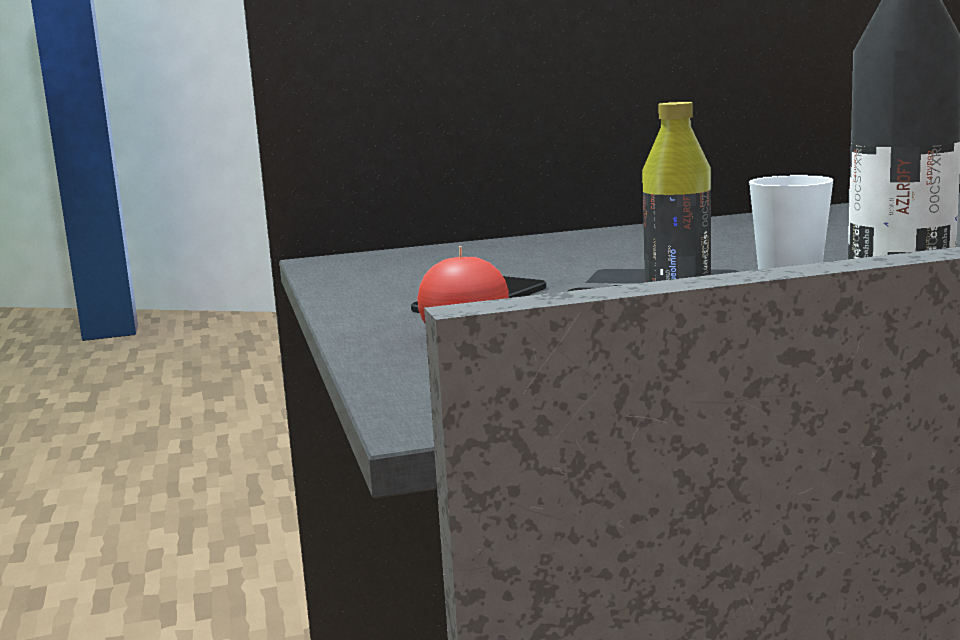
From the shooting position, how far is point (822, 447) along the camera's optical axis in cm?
43.7

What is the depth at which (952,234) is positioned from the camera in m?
0.92

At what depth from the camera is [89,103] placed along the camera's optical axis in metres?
3.92

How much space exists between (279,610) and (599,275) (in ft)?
3.71

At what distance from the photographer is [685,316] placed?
409 millimetres

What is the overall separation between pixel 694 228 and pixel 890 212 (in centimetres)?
16.6

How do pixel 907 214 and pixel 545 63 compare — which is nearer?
pixel 907 214

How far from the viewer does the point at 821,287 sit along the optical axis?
1.381 ft

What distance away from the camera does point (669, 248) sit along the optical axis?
3.252 feet

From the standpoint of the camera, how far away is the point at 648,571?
0.43 m

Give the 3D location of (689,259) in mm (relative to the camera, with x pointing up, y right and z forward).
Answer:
(55, 190, 992)

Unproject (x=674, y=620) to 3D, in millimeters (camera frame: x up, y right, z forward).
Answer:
(-120, 78, 438)

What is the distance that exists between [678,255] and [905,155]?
20.8cm

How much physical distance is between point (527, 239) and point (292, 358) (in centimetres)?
35.2

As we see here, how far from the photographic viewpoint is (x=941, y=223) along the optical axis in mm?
912

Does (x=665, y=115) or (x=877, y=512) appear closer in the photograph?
(x=877, y=512)

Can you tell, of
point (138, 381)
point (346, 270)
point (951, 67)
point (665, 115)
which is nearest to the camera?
point (951, 67)
